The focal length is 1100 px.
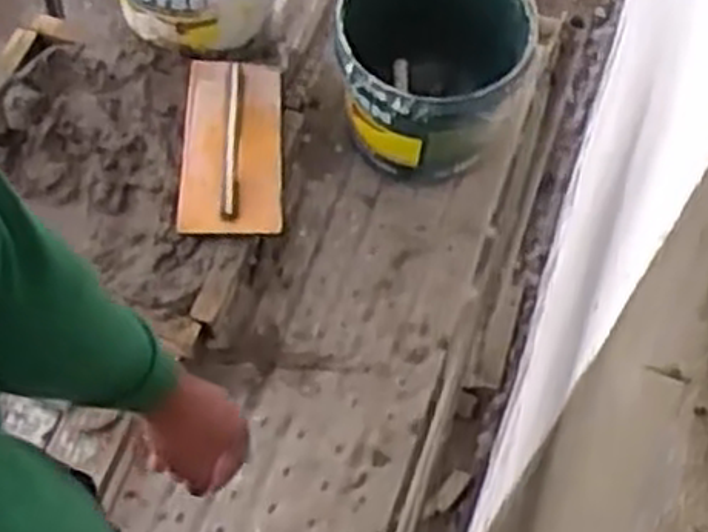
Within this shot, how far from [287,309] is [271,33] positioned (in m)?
0.523

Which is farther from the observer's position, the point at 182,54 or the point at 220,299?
the point at 182,54

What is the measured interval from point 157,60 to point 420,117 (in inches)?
19.52

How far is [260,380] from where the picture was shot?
1.708 m

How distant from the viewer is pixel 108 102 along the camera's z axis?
1.751 meters

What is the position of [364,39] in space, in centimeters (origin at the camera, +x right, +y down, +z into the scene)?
(1.7, -38.4, 184.8)

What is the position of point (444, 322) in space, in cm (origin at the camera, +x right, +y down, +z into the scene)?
(14.2, 8.8, 174.8)

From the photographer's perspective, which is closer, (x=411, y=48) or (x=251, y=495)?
(x=251, y=495)

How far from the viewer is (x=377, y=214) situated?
184.3 cm

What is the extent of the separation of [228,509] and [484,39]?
0.844m

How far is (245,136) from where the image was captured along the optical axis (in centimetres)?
174.4

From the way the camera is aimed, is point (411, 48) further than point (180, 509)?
Yes

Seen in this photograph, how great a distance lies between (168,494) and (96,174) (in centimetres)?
52.4

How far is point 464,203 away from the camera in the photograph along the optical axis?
6.037 ft

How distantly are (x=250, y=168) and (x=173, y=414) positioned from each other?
3.094 ft

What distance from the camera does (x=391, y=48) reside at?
1.867 metres

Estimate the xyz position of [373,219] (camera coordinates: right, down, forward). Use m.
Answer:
(0.032, -0.079, 1.841)

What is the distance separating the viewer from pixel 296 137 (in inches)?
72.19

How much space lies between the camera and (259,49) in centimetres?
193.4

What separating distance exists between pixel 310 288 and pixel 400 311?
150 mm

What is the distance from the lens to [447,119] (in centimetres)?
161.7
